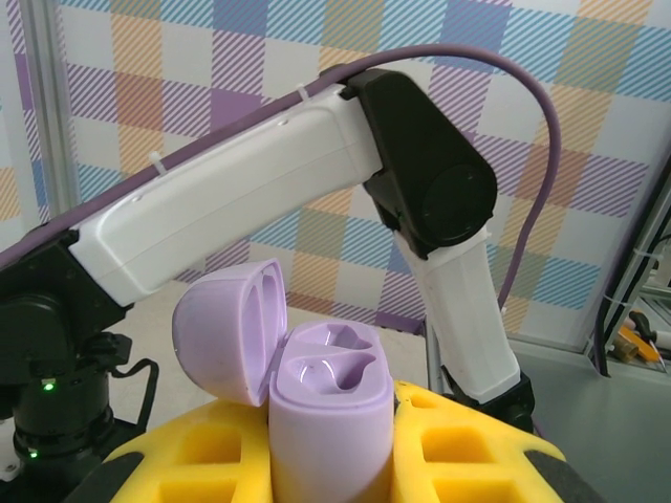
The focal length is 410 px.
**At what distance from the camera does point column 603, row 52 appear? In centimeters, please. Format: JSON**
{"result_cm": 57.5}

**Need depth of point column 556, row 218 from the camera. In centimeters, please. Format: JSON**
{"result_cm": 67.3}

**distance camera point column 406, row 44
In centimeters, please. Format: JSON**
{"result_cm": 61.3}

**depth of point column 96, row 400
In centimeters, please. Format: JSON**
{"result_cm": 28.0}

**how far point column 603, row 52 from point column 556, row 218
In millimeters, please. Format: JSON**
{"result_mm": 247}

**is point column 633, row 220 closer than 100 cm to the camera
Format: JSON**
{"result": true}

